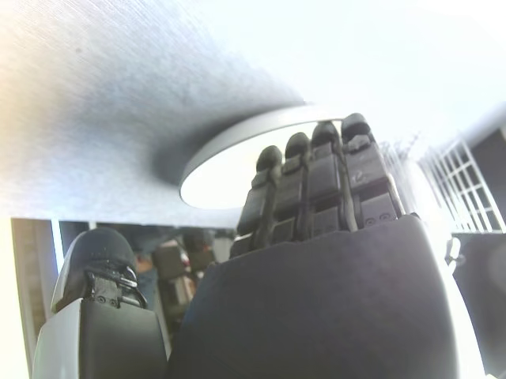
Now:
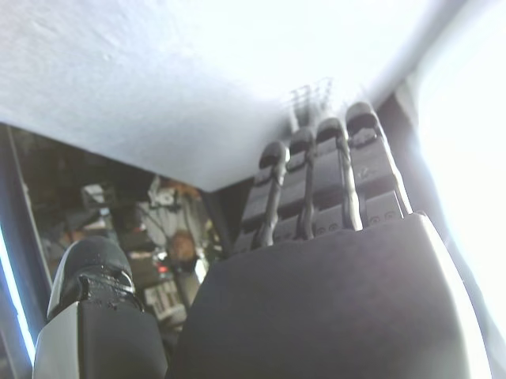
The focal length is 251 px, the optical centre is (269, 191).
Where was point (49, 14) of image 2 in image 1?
[37, 135]
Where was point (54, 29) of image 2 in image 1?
[50, 147]
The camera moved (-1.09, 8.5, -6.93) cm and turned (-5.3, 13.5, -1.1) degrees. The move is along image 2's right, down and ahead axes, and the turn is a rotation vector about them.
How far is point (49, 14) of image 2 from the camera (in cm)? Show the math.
Same point in image 1: (37, 135)
Lens distortion: too large to triangulate
Estimated depth ≈ 18.0 cm
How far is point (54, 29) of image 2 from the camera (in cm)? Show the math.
Same point in image 1: (50, 147)
Lens distortion: too large to triangulate
Estimated depth ≈ 19.3 cm
